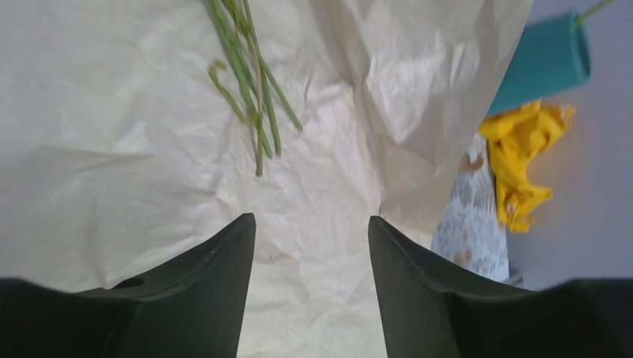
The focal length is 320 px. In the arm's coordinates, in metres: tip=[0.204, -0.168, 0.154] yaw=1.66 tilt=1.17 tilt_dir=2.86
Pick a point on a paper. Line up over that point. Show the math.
Paper: pixel (128, 179)
Going straight down, the gripper lands at: (204, 226)
Error right in the picture: about -0.053 m
Error up in the picture: about 0.032 m
Picture right, in the arm's axes = (cos(yaw), sin(yaw)) = (cos(1.66), sin(1.66)) = (-0.089, 0.996)
Picture up, in the arm's axes = (-sin(yaw), cos(yaw)) = (-0.996, -0.089)
Move = error right * picture right + error up * picture up = -0.053 * (-0.089, 0.996) + 0.032 * (-0.996, -0.089) = (-0.027, -0.056) m
Target = tip + move = (0.204, -0.168) + (-0.027, -0.056) = (0.177, -0.224) m
Length of the move = sqrt((-0.027)^2 + (-0.056)^2) = 0.062 m
Lined up before moving (within 0.02 m)? 0.062 >= 0.02, so no
